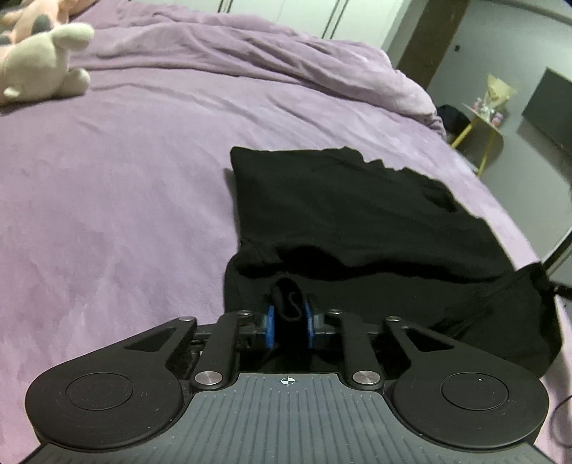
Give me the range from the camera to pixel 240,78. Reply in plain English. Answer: From where the picture was taken, pixel 240,78 is about 60.0 centimetres away.
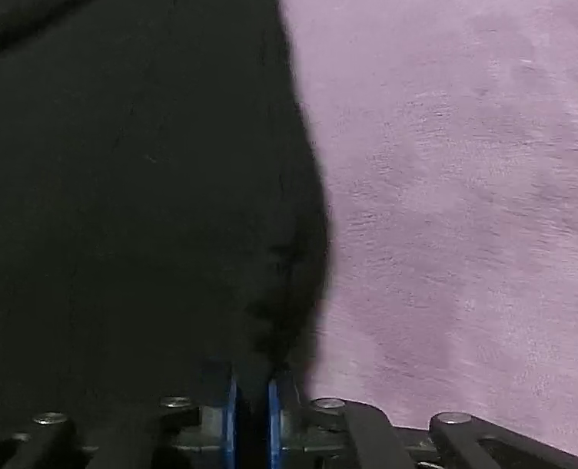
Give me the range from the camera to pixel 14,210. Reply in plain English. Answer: From where the picture was taken, pixel 14,210 is about 24.9 centimetres away.
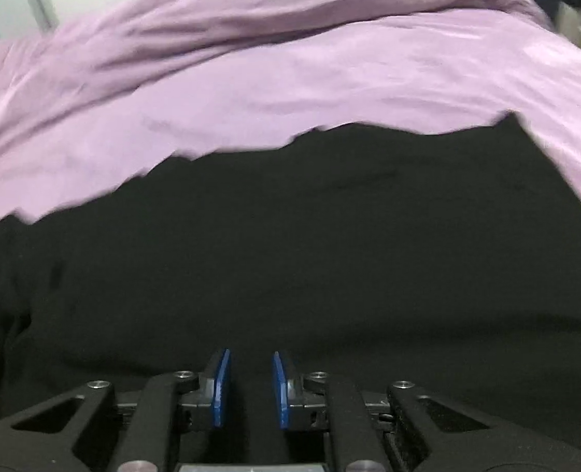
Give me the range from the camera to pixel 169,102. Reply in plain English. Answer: From where the picture was taken, pixel 169,102 is about 51.4 centimetres away.
